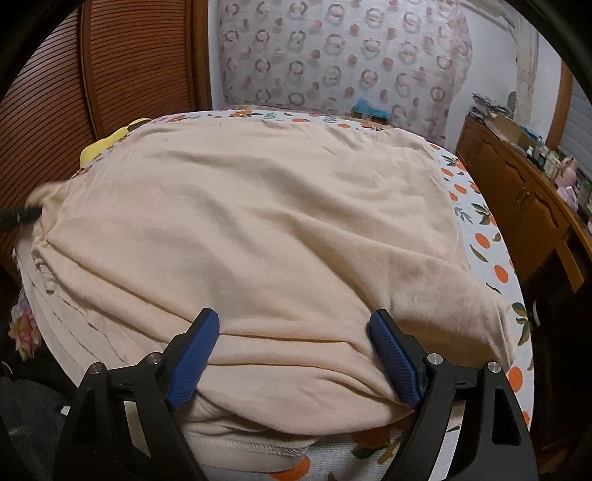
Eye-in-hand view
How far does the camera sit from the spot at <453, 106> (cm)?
132.5 centimetres
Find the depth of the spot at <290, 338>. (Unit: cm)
10.7 centimetres
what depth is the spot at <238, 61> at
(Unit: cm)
153.7 centimetres
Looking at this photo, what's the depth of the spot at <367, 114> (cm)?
156.2 centimetres
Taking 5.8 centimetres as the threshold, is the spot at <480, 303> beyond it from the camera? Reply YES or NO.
YES
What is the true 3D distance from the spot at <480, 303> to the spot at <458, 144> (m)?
2.302 metres
